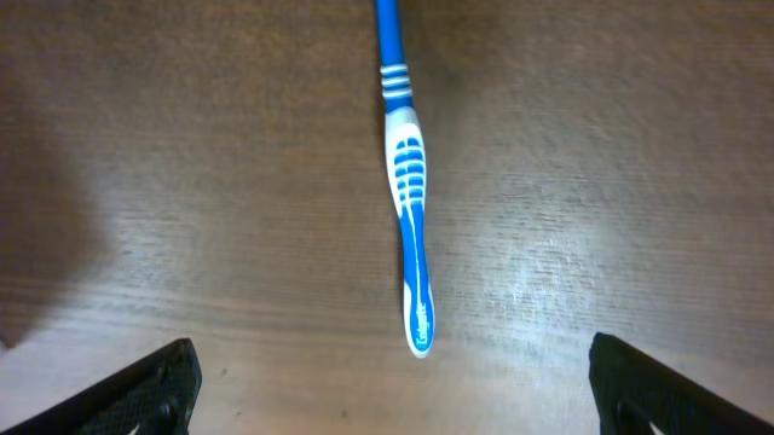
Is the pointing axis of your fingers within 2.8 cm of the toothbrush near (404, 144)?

no

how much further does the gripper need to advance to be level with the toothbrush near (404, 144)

The toothbrush near (404, 144) is 53 mm ahead.

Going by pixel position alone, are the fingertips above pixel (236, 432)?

Yes.

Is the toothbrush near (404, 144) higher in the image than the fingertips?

Yes.

